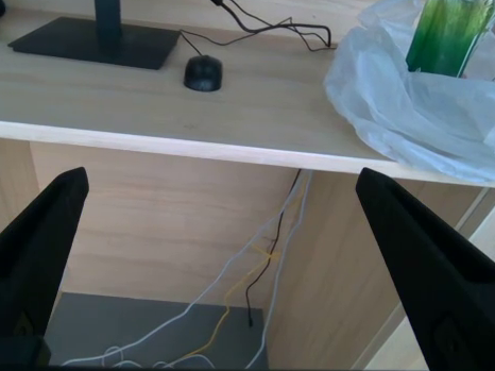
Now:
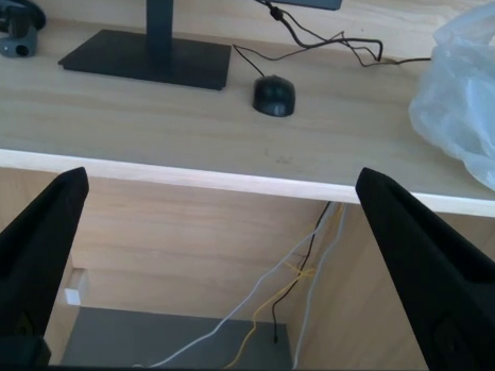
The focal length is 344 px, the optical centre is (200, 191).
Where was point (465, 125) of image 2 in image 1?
[357, 94]
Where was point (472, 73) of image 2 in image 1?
[368, 48]
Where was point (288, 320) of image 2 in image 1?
[263, 305]
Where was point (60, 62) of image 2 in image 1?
[9, 44]
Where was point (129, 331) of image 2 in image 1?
[107, 314]
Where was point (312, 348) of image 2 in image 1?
[280, 328]
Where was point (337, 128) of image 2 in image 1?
[255, 101]
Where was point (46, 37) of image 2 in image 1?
[4, 24]
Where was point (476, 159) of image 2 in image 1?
[363, 124]
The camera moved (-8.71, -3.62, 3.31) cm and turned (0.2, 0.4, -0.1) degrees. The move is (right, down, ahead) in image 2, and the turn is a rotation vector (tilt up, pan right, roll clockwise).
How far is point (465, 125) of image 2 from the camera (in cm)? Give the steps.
Same point in image 1: (357, 94)
Lens distortion: small
Corrected for the turn = (357, 94) rotated by (-0.2, -0.4, 0.1) degrees = (354, 96)
Disparity in x = 354 - 465 = -111 px
Pixels from centre = 354 - 200 = 154 px
Depth = (focal length * move right - pixels from centre * move ahead) / disparity = (344 * (-8.71) - 154 * 3.31) / (-111) = (-2996.24 - 509.74) / (-111) = -3505.98 / (-111) = 31.6 cm
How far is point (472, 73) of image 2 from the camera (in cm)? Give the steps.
Same point in image 1: (368, 48)
Lens distortion: small
Corrected for the turn = (368, 48) rotated by (-0.2, -0.4, 0.1) degrees = (365, 50)
Disparity in x = 365 - 472 = -107 px
Pixels from centre = 365 - 200 = 165 px
Depth = (focal length * move right - pixels from centre * move ahead) / disparity = (344 * (-8.71) - 165 * 3.31) / (-107) = (-2996.24 - 546.15) / (-107) = -3542.39 / (-107) = 33.1 cm
